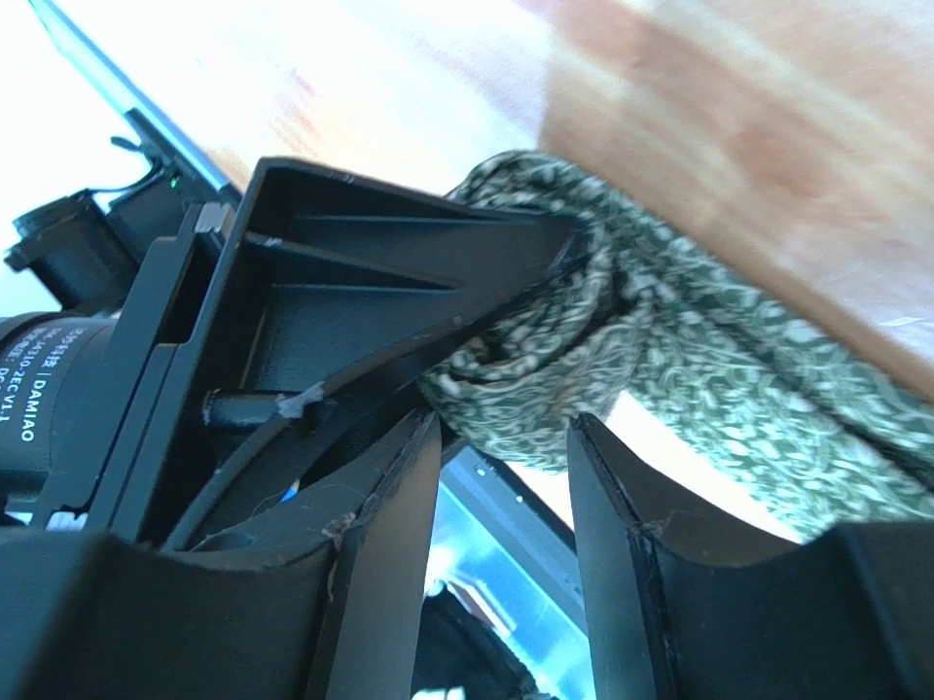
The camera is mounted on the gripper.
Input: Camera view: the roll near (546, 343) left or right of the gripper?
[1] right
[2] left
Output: [1] right
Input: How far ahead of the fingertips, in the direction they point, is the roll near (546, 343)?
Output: 15 mm
